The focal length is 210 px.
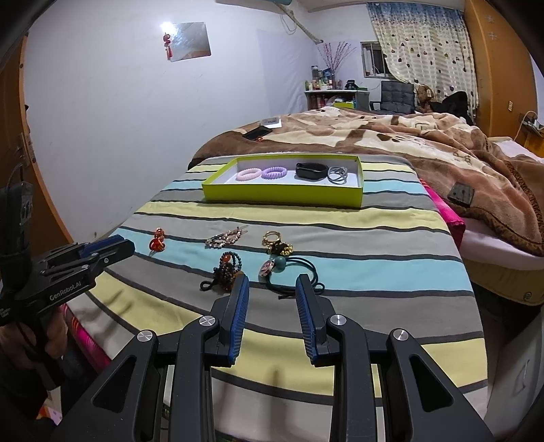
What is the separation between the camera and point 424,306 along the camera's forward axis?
0.478ft

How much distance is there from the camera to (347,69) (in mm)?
2050

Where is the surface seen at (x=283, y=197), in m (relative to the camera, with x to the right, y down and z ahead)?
(0.020, -0.048, 0.321)

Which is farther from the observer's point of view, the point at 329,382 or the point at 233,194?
the point at 233,194

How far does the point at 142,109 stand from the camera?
1154 millimetres

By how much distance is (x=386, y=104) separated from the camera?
1904 mm

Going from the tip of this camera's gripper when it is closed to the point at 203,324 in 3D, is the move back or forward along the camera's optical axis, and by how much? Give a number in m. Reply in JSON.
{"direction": "back", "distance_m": 0.055}

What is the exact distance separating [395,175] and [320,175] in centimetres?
15.6

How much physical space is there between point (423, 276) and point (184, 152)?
5.773 feet

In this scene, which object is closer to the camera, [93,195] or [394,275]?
[394,275]

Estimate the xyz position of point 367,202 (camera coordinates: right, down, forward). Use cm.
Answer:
(14.7, -4.0, 29.5)

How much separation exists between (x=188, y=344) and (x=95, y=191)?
166.0 cm

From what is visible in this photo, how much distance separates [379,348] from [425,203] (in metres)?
0.306

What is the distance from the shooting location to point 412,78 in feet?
4.985

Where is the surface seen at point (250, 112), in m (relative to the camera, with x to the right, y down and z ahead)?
(-0.203, -1.156, 1.861)

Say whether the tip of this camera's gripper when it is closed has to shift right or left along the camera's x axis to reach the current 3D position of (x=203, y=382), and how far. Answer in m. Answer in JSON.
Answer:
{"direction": "left", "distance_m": 0.021}

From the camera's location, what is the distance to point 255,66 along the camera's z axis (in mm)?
1665

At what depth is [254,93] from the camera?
5.905ft

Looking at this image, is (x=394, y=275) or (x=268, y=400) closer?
(x=268, y=400)

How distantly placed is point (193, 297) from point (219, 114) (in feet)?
6.042

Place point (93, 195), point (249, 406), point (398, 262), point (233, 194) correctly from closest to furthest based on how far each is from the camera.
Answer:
point (249, 406), point (398, 262), point (233, 194), point (93, 195)

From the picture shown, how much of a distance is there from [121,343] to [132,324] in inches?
1.06

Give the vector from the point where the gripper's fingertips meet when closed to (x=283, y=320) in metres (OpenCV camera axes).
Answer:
(0.010, 0.043, 0.039)

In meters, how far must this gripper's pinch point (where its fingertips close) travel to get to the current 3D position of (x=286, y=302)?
0.065

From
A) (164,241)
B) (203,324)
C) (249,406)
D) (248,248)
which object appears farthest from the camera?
(164,241)

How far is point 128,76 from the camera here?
36.94 inches

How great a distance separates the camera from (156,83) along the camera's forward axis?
1.125 meters
